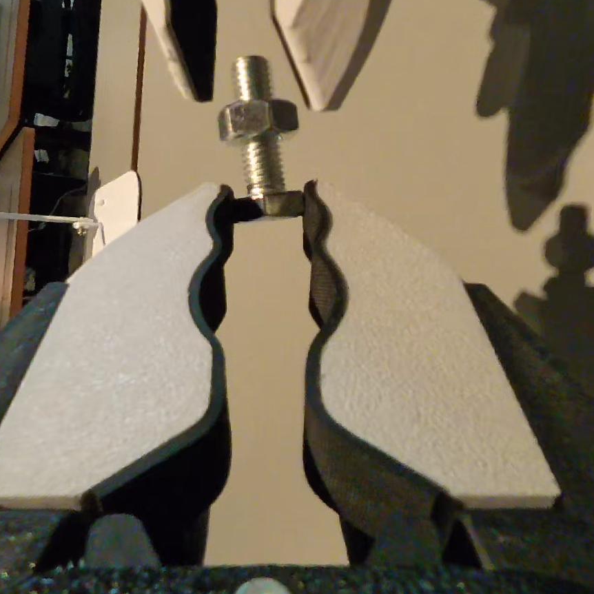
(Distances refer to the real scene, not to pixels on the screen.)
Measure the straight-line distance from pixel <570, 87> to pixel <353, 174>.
10.7 cm
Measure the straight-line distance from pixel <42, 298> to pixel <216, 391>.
3.6 cm
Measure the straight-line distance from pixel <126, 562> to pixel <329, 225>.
7.2 cm
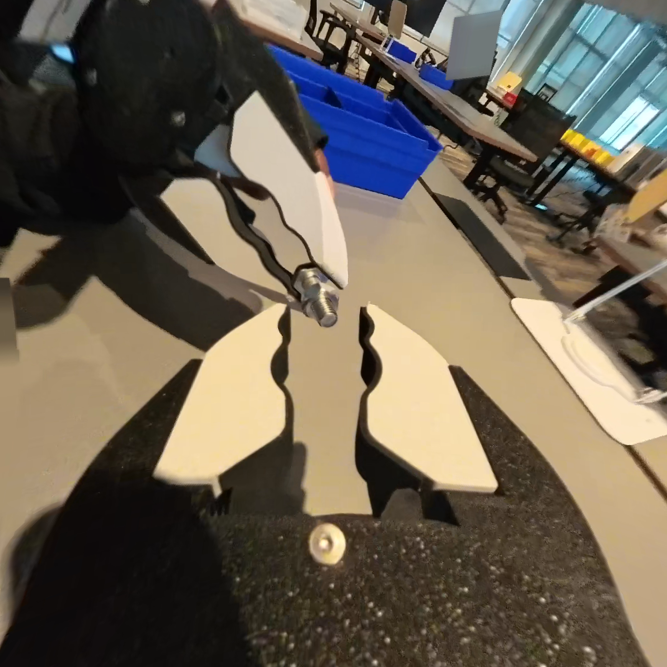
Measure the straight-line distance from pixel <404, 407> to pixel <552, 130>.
409.4 cm
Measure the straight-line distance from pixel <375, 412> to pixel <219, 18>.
16.0 cm
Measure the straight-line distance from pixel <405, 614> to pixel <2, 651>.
5.5 cm
